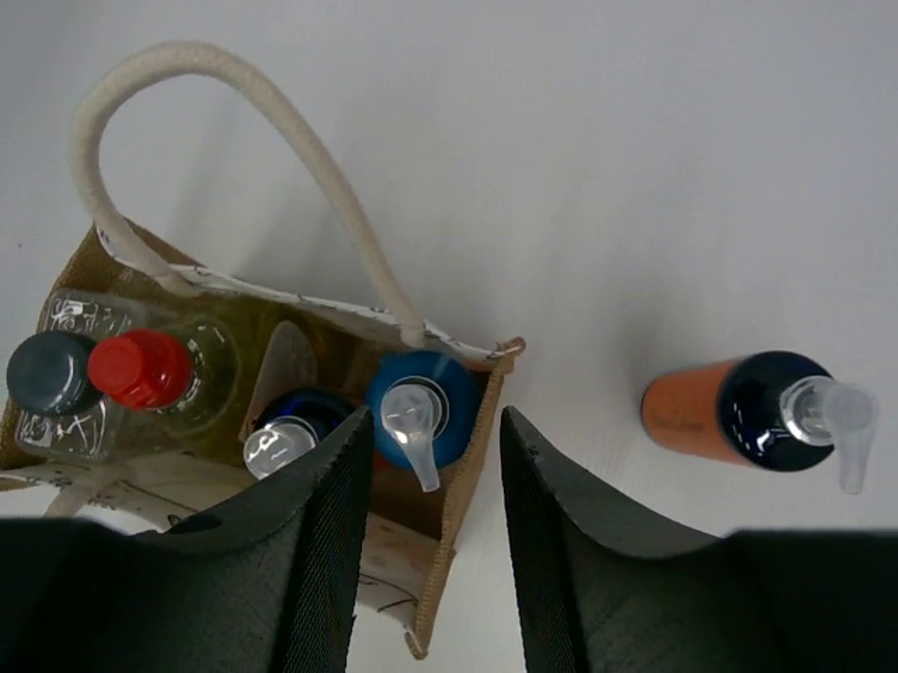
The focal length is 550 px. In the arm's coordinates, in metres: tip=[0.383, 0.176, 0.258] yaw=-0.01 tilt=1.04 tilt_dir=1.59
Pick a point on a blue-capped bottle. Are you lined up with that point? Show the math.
Blue-capped bottle: pixel (423, 398)
Where the gripper would land if lowered vertically: (448, 423)
Offset right in the picture ≈ -0.008 m
Offset up in the picture ≈ 0.009 m
Picture right, in the arm's axes = (cos(yaw), sin(yaw)) = (cos(-0.01), sin(-0.01)) = (1.000, -0.010)
Picture up, in the arm's axes = (-sin(yaw), cos(yaw)) = (0.010, 1.000)
Move = offset right × picture right + offset up × picture up = -0.008 × (1.000, -0.010) + 0.009 × (0.010, 1.000) = (-0.008, 0.009) m
New position = tip + move = (0.383, 0.176) + (-0.008, 0.009) = (0.375, 0.185) m
Length of the move = √((-0.008)² + 0.009²) = 0.012 m
Lined up (within 0.02 m)? 0.012 < 0.02, so yes
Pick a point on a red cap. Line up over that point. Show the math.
Red cap: pixel (142, 368)
Where the gripper would land if lowered vertically: (448, 423)
Offset right in the picture ≈ -0.105 m
Offset up in the picture ≈ 0.017 m
Picture right, in the arm's axes = (cos(yaw), sin(yaw)) = (cos(-0.01), sin(-0.01)) = (1.000, -0.010)
Picture up, in the arm's axes = (-sin(yaw), cos(yaw)) = (0.010, 1.000)
Move = offset right × picture right + offset up × picture up = -0.105 × (1.000, -0.010) + 0.017 × (0.010, 1.000) = (-0.105, 0.018) m
New position = tip + move = (0.383, 0.176) + (-0.105, 0.018) = (0.278, 0.194) m
Length of the move = √((-0.105)² + 0.018²) = 0.107 m
Lined up before the move (within 0.02 m)? 0.107 ≥ 0.02, so no
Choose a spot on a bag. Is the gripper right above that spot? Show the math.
Bag: pixel (122, 260)
Where the gripper would land if lowered vertically: (448, 423)
Offset right in the picture ≈ -0.146 m
Offset up in the picture ≈ 0.072 m
Picture right, in the arm's axes = (cos(yaw), sin(yaw)) = (cos(-0.01), sin(-0.01)) = (1.000, -0.010)
Picture up, in the arm's axes = (-sin(yaw), cos(yaw)) = (0.010, 1.000)
Move = offset right × picture right + offset up × picture up = -0.146 × (1.000, -0.010) + 0.072 × (0.010, 1.000) = (-0.145, 0.073) m
New position = tip + move = (0.383, 0.176) + (-0.145, 0.073) = (0.238, 0.249) m
Length of the move = √((-0.145)² + 0.073²) = 0.162 m
Lined up (within 0.02 m)? 0.162 ≥ 0.02, so no
